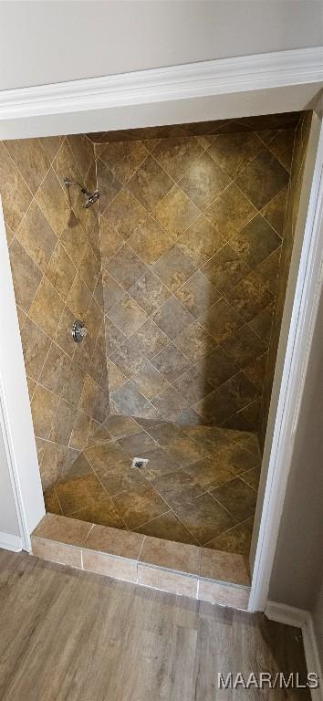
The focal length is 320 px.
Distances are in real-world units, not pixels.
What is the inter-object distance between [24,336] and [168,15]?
139 centimetres

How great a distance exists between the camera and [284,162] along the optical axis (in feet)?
6.56

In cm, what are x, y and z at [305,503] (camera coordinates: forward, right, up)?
(118, 53, -56)

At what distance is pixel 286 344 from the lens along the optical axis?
1.08 m

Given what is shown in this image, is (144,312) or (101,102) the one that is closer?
(101,102)

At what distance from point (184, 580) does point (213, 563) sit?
0.15m

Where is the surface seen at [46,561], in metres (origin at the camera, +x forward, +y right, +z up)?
(1.64, -0.59, -1.08)

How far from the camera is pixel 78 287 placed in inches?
86.0

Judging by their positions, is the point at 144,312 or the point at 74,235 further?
the point at 144,312

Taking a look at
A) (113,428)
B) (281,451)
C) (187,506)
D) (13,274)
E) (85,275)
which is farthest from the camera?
(113,428)

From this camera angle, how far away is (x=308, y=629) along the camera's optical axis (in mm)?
1303

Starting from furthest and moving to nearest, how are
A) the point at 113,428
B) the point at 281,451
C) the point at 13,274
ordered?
the point at 113,428 > the point at 13,274 > the point at 281,451

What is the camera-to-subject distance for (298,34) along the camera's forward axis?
70 cm

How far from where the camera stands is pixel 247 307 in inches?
91.0

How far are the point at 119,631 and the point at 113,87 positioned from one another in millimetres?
1969

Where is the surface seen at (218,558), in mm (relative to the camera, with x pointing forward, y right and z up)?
(1522, 270, -984)

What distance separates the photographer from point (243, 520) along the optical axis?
1.81 metres

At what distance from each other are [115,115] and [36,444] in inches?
65.3

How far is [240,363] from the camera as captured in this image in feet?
8.00

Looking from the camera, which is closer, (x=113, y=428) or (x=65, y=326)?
(x=65, y=326)

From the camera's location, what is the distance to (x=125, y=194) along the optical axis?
2301mm

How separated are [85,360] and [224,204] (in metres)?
1.45

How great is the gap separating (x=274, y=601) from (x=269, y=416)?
2.68 ft
